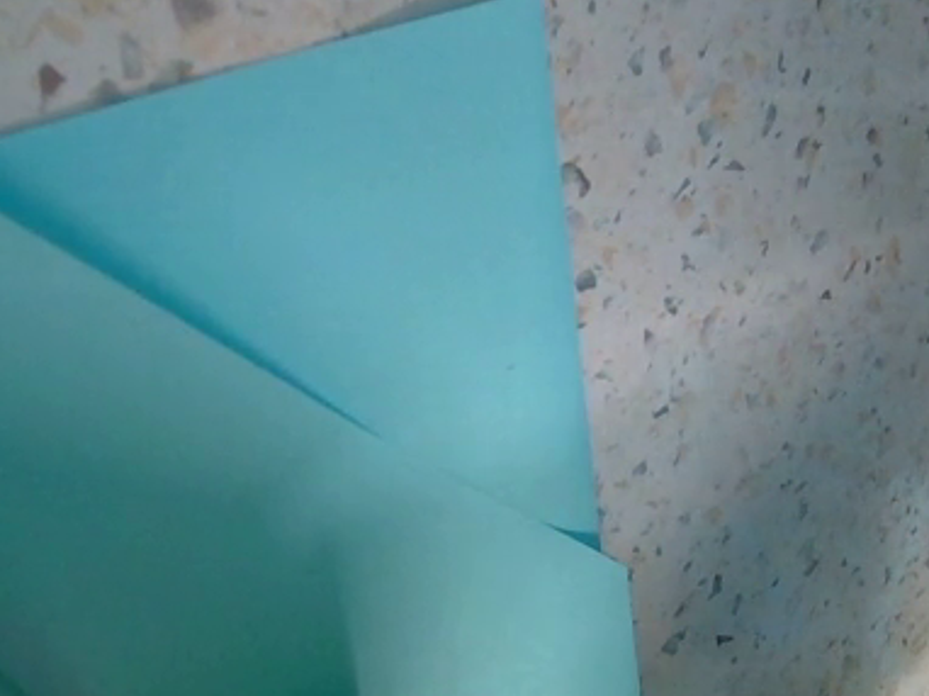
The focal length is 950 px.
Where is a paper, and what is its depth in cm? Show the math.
Position in the image: (198, 560)
Opposite edges: (10, 674), (203, 336)
Apparent size = sqrt((203 - 10)**2 + (674 - 336)**2) = 389 px
Real size ~ 2.9 cm
Distance from the camera = focal length * real size / apparent size = 950 * 2.9 / 389 = 7.1 cm
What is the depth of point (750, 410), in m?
0.119
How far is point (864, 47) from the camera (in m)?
0.113
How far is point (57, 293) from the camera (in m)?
0.065
